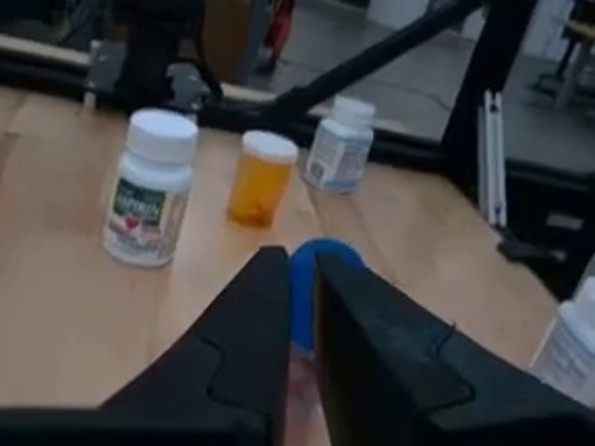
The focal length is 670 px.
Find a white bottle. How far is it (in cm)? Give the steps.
Position in the image: (148, 204)
Opposite edges: (117, 179), (187, 197)
Apparent span = sqrt((187 - 117)**2 + (197 - 179)**2) = 72 px
Actual span ~ 4.6 cm
Depth = focal length * actual span / apparent span = 670 * 4.6 / 72 = 42.8 cm
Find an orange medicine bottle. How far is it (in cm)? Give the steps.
Position in the image: (268, 158)
Opposite edges: (253, 224), (273, 133)
Apparent span = sqrt((273 - 253)**2 + (224 - 133)**2) = 93 px
Actual span ~ 7.4 cm
Depth = focal length * actual span / apparent span = 670 * 7.4 / 93 = 53.3 cm
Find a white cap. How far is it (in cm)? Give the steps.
Position in the image: (162, 131)
Opposite edges: (128, 131), (196, 142)
Apparent span = sqrt((196 - 128)**2 + (142 - 131)**2) = 69 px
Actual span ~ 4.2 cm
Depth = focal length * actual span / apparent span = 670 * 4.2 / 69 = 40.8 cm
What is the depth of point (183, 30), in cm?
68.9
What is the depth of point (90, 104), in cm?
69.2
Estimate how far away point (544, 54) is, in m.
4.784
